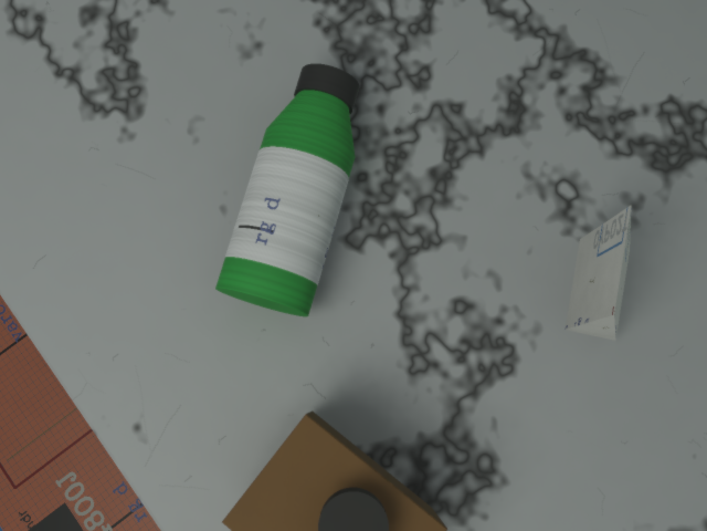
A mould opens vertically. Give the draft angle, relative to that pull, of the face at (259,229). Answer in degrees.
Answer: 70
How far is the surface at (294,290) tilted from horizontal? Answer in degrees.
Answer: 42
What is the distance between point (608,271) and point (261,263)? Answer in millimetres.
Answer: 150
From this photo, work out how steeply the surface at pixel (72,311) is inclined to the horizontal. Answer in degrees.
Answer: 0
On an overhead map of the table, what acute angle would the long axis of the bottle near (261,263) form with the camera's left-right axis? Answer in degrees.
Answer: 74
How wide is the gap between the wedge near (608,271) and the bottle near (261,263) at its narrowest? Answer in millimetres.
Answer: 119
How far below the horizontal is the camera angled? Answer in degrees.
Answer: 80
